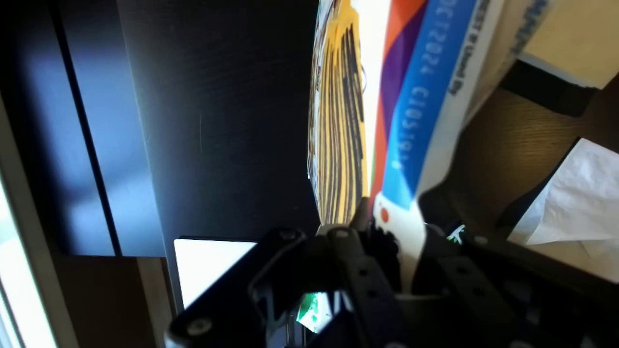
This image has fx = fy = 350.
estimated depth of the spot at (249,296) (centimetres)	9
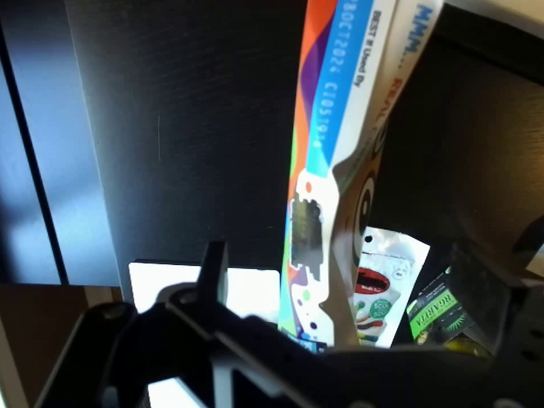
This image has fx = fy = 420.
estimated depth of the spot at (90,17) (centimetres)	44
